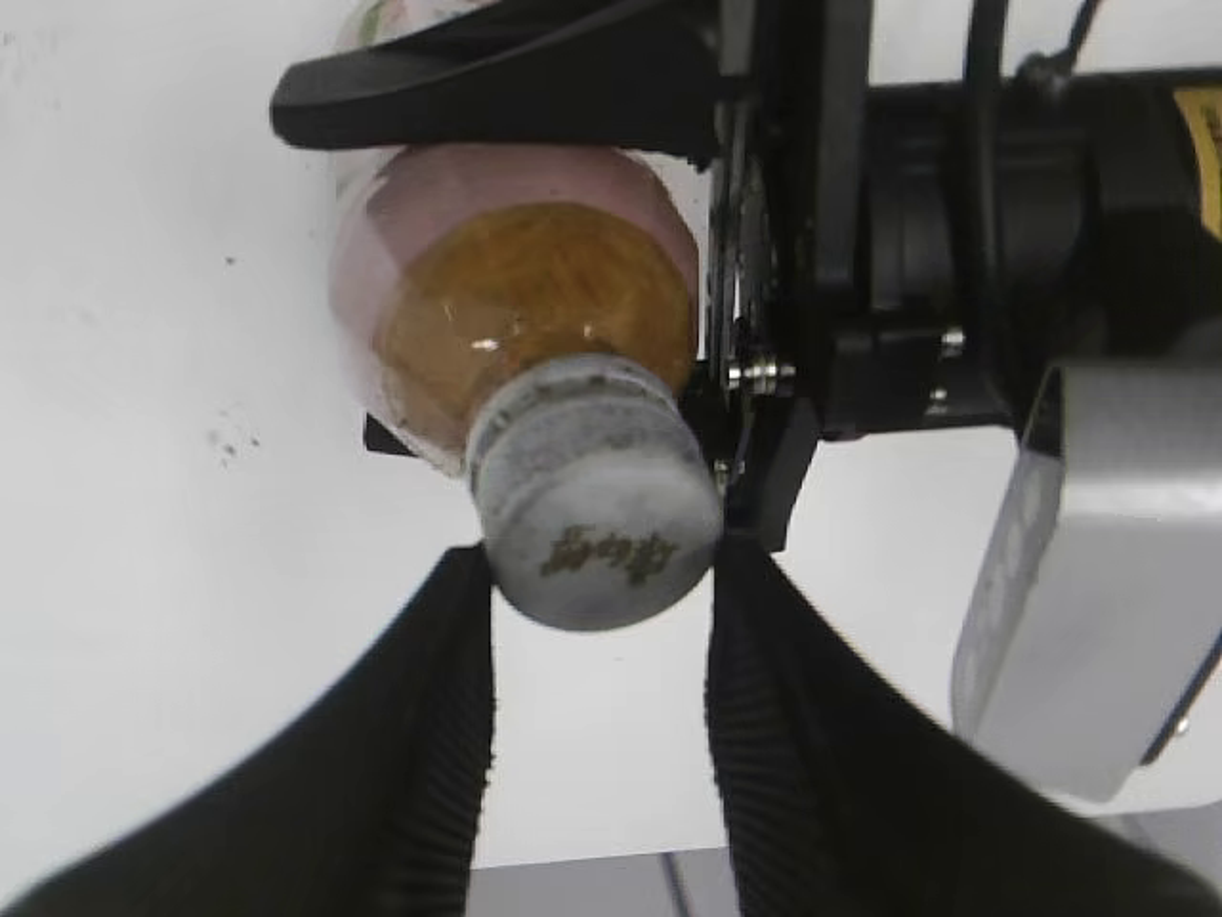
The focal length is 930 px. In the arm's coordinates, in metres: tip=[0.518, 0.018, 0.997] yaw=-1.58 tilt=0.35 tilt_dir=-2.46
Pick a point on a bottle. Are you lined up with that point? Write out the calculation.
Bottle: pixel (516, 281)
Spot straight below the gripper: (606, 620)
Offset right in the image ~ -0.003 m
Offset up in the image ~ 0.026 m
Image right, in the arm's axes = (cos(yaw), sin(yaw)) = (cos(-1.58), sin(-1.58)) = (-0.009, -1.000)
Image up, in the arm's axes = (-sin(yaw), cos(yaw)) = (1.000, -0.009)
Move = offset right * image right + offset up * image up = -0.003 * (-0.009, -1.000) + 0.026 * (1.000, -0.009) = (0.026, 0.003) m
Target = tip + move = (0.518, 0.018) + (0.026, 0.003) = (0.544, 0.021) m
Length of the move = sqrt(0.026**2 + 0.003**2) = 0.026 m
Lined up (within 0.02 m)? 0.026 >= 0.02, so no
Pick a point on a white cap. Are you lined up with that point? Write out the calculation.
White cap: pixel (587, 476)
Spot straight below the gripper: (606, 620)
Offset right in the image ~ -0.001 m
Offset up in the image ~ 0.022 m
Image right, in the arm's axes = (cos(yaw), sin(yaw)) = (cos(-1.58), sin(-1.58)) = (-0.009, -1.000)
Image up, in the arm's axes = (-sin(yaw), cos(yaw)) = (1.000, -0.009)
Move = offset right * image right + offset up * image up = -0.001 * (-0.009, -1.000) + 0.022 * (1.000, -0.009) = (0.022, 0.001) m
Target = tip + move = (0.518, 0.018) + (0.022, 0.001) = (0.540, 0.019) m
Length of the move = sqrt(0.022**2 + 0.001**2) = 0.022 m
Lined up (within 0.02 m)? 0.022 >= 0.02, so no
